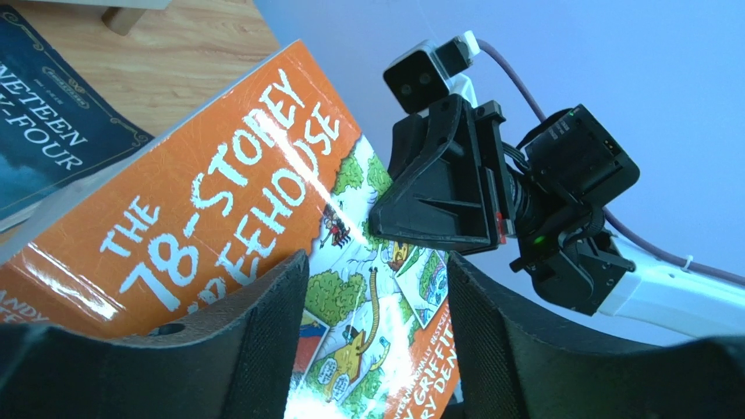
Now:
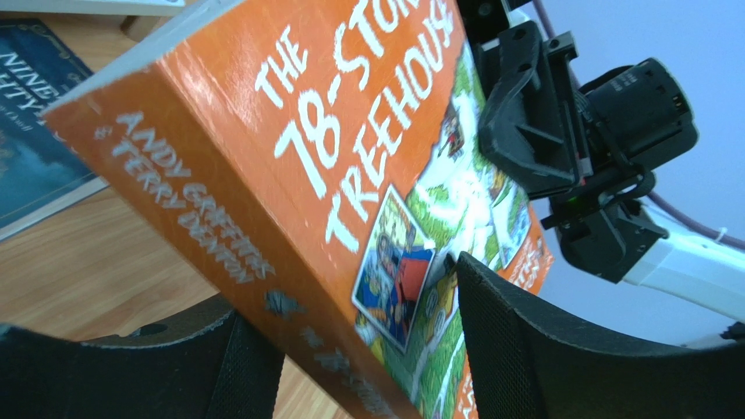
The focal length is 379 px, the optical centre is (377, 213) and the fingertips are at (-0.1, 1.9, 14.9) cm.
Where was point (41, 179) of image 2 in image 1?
[9, 185]
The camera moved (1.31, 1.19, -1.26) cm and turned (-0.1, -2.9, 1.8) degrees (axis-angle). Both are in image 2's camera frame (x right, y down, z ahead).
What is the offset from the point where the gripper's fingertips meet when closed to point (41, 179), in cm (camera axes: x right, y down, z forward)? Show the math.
In image 1: (9, 185)
Lens distortion: small
With the camera's turn undone = (9, 185) rotated by (0.1, 2.9, -1.8) degrees = (44, 196)
Disparity in y = 196 - 179 = 17 px
Pixels from centre = 196 - 213 = -17 px
Depth = (focal length · move down - pixels from centre · move ahead) / disparity = (379 · 1.19 - (-17) · (-1.26)) / 17 = (451.01 - 21.42) / 17 = 429.59 / 17 = 25.3 cm
Right of the camera ≈ -22.8 cm
Down from the camera ≈ -2.3 cm
Offset = (right, down, depth) - fingertips = (-22.8, -2.3, 25.3) - (-0.1, 1.9, 14.9) = (-22.7, -4.2, 10.4) cm
If I closed now, would that point be between the fingertips? no
